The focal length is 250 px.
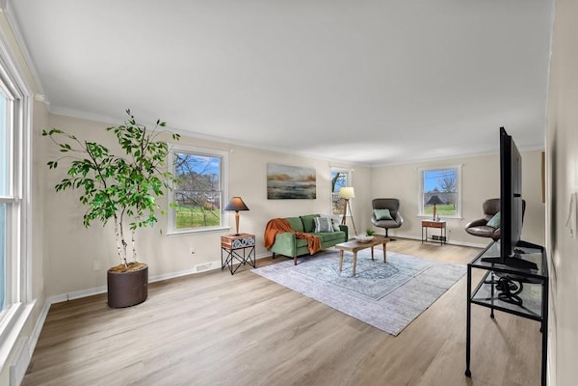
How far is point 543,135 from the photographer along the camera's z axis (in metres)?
4.38

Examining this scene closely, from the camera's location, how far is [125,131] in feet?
11.1

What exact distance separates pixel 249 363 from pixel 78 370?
1.23 m

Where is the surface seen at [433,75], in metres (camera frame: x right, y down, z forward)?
(1.31, -1.06, 2.28)

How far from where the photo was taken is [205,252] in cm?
407

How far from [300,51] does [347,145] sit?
3312 millimetres

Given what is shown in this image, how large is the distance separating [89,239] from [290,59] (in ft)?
10.6

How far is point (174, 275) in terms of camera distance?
146 inches

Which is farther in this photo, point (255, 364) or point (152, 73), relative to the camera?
point (152, 73)

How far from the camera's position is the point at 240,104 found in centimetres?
288

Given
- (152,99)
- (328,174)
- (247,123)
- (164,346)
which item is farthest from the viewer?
(328,174)

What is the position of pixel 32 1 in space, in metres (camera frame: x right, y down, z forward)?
(-1.49, -1.11, 1.40)

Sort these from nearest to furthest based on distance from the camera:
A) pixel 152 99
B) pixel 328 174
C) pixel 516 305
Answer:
pixel 516 305 → pixel 152 99 → pixel 328 174

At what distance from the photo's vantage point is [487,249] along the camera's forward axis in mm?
2048

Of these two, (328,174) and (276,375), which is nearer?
(276,375)

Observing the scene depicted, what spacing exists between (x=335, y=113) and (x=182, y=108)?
192 centimetres

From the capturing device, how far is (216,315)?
8.29ft

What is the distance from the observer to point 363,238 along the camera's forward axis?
13.9 feet

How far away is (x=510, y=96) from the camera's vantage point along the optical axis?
2.74 metres

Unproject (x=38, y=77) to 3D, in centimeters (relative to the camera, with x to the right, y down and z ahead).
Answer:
(-226, -104, 217)

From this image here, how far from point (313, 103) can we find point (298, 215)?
3.17m

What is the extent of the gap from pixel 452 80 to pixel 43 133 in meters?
3.98

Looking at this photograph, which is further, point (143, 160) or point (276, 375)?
point (143, 160)
